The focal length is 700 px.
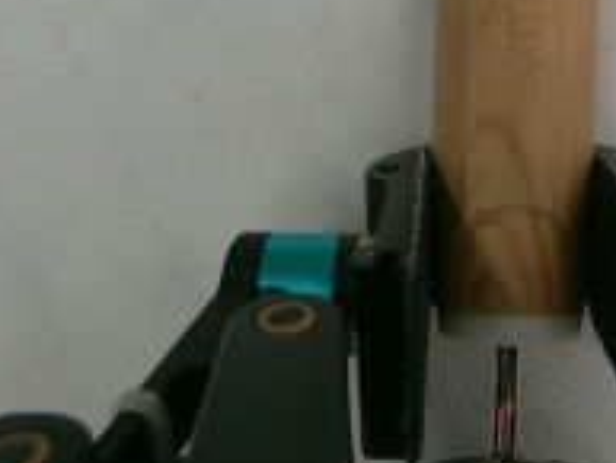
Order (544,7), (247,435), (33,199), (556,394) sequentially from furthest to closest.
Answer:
(33,199)
(556,394)
(544,7)
(247,435)

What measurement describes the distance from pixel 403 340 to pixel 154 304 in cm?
6.3

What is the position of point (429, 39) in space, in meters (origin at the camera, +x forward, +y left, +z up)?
(0.107, -0.019, 0.030)

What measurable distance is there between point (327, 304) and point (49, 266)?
7.2cm

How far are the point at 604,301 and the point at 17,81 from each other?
0.10 metres

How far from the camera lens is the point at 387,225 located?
72 mm

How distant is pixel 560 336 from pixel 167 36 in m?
0.08

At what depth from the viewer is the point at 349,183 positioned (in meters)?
0.11

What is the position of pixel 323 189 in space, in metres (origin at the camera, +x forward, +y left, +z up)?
(0.112, -0.003, 0.007)

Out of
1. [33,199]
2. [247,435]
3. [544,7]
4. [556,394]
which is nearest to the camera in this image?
[247,435]

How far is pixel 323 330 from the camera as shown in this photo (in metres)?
0.06

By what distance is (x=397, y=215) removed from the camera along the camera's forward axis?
73 millimetres

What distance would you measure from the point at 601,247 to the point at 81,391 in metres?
0.09

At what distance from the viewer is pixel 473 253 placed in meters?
0.08

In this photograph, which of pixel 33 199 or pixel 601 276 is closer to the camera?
pixel 601 276

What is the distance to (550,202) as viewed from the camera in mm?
77

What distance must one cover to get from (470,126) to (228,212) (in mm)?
49

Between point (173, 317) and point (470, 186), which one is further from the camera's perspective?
point (173, 317)

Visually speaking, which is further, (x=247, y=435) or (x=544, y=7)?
(x=544, y=7)

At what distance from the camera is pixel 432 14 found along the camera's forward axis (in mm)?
107

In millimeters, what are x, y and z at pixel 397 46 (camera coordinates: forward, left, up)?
(109, -14, 30)

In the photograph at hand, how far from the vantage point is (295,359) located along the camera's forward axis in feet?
0.20

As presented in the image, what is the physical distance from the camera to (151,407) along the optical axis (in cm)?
6.6
